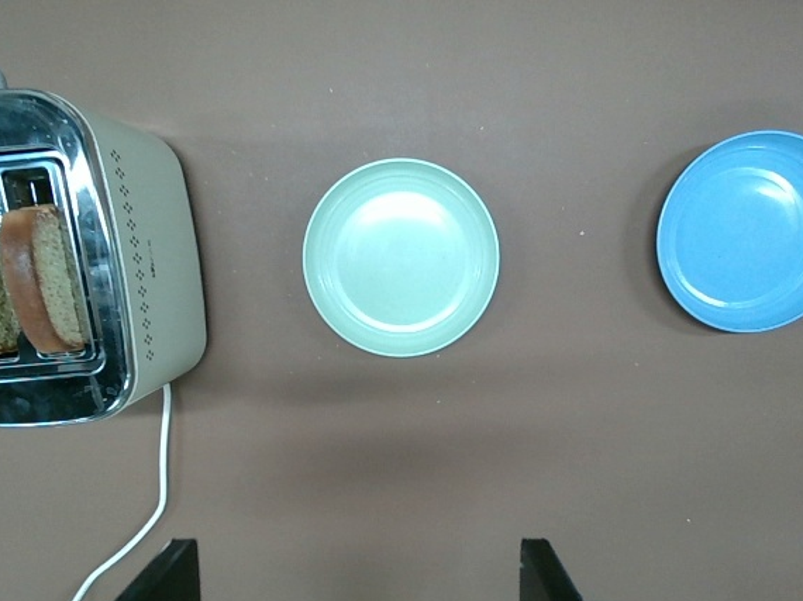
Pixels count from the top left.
### distance from fingertips to the toaster?
39.5 cm

### distance from fingertips to the mint-green plate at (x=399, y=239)?
43.8 cm

### distance from fingertips to the bread at (x=35, y=256)?
32.7 cm

